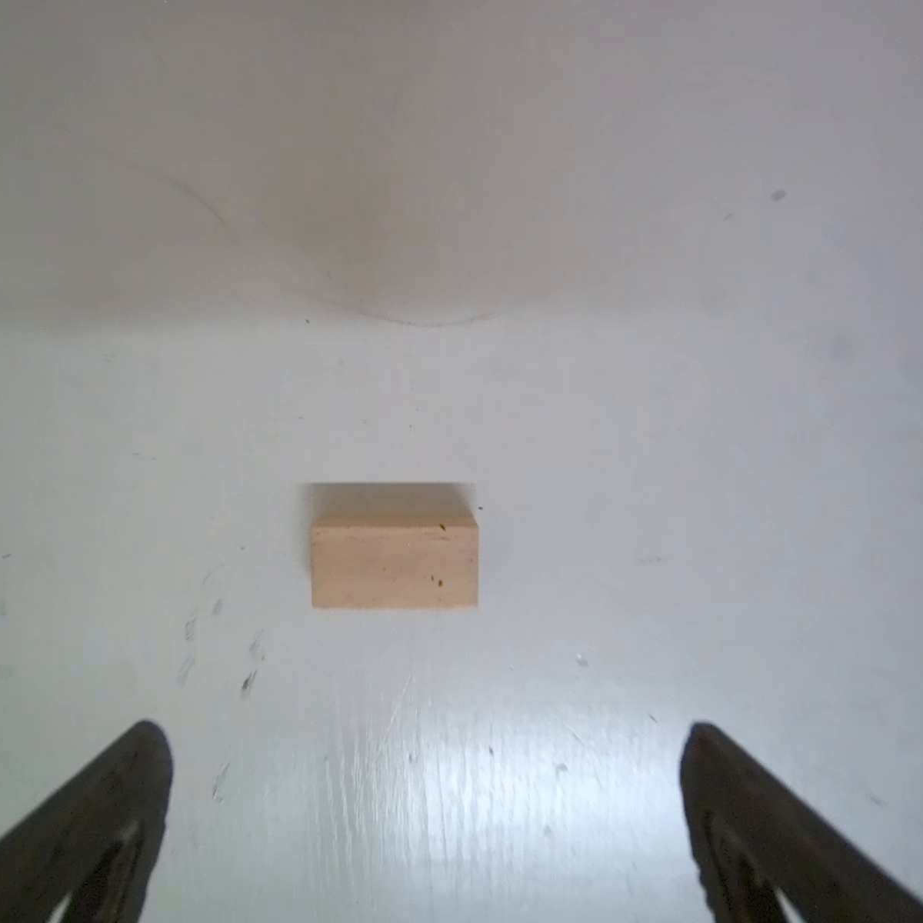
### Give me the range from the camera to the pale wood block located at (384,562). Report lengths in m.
0.178 metres

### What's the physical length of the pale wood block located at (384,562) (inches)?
2.3 inches

